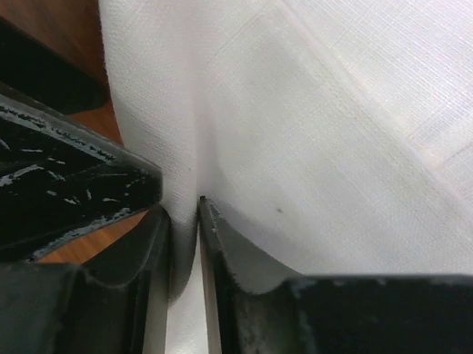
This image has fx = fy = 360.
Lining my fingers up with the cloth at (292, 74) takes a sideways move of 3.8 cm to the right.
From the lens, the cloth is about 12.6 cm away.
